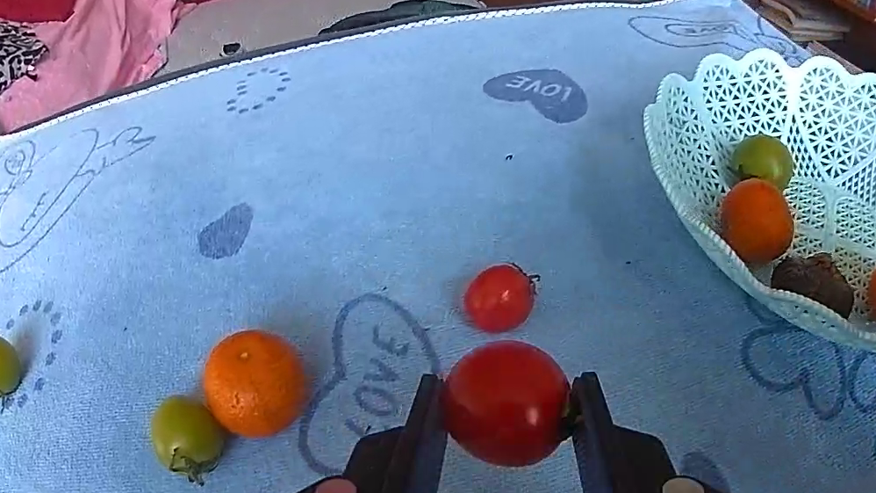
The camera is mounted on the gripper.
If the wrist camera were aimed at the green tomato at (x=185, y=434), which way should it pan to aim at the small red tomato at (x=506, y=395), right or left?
right
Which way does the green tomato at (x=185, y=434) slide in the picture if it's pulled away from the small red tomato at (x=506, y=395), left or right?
left
